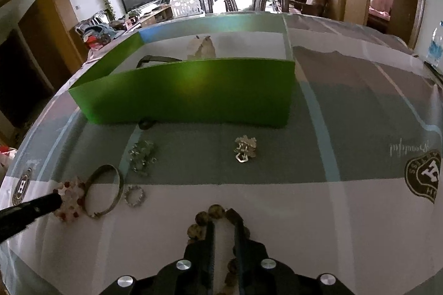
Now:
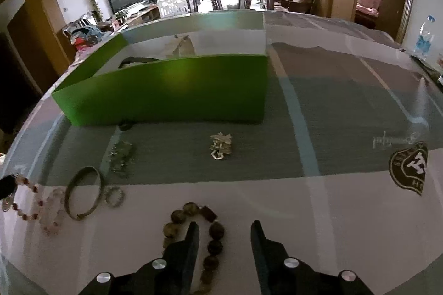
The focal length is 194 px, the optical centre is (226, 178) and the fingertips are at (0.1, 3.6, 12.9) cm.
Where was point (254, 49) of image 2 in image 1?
[276, 52]
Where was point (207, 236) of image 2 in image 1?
[233, 239]
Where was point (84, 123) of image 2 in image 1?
[102, 120]
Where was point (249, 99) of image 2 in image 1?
[274, 103]
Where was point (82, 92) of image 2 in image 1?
[100, 89]
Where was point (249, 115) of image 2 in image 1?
[273, 119]
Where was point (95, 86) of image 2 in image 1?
[113, 84]
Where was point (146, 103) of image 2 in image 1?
[168, 103]
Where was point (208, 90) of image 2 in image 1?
[233, 92]
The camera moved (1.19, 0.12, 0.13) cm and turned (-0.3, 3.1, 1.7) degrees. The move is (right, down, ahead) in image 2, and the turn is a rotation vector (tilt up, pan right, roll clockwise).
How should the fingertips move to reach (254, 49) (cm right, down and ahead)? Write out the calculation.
In image 1: (276, 52)
Lens distortion: too large to triangulate
Depth ≈ 25.0 cm
Right of the camera ≈ 4.3 cm
Down from the camera ≈ -19.9 cm
From the fingertips = (right, down, depth) - fingertips = (4.3, -19.9, 25.0) - (0.1, 3.6, 12.9) = (4.2, -23.5, 12.1) cm
Is that point where the fingertips would close? no
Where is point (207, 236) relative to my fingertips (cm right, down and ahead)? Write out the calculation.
In image 1: (233, 239)
Lens distortion: too large to triangulate
Depth ≈ 14.1 cm
Right of the camera ≈ -1.4 cm
Down from the camera ≈ 4.4 cm
From the fingertips = (right, down, depth) - fingertips = (-1.4, 4.4, 14.1) - (0.1, 3.6, 12.9) = (-1.5, 0.8, 1.2) cm
Is that point where the fingertips would close? maybe
